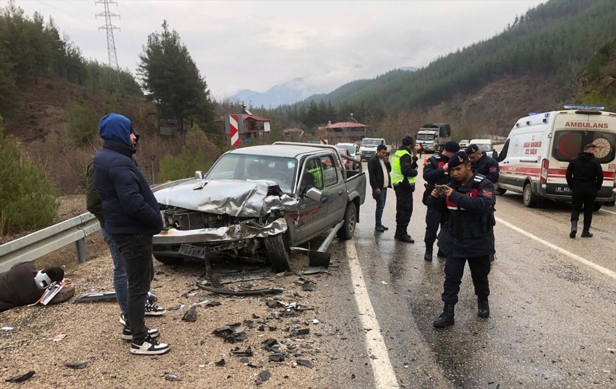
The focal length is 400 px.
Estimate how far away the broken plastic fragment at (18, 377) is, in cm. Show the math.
Edges: (5, 381), (35, 371)
Actual span ≈ 22.7 cm
Span in the image = sqrt((35 - 5)^2 + (381 - 371)^2) = 32 px
Distance = focal length * actual span / span in the image = 400 * 22.7 / 32 = 283.8 cm
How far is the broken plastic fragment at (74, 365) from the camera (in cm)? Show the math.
Edges: (64, 365), (87, 364)
Actual span ≈ 17.8 cm
Span in the image = sqrt((87 - 64)^2 + (365 - 364)^2) = 23 px
Distance = focal length * actual span / span in the image = 400 * 17.8 / 23 = 309.6 cm
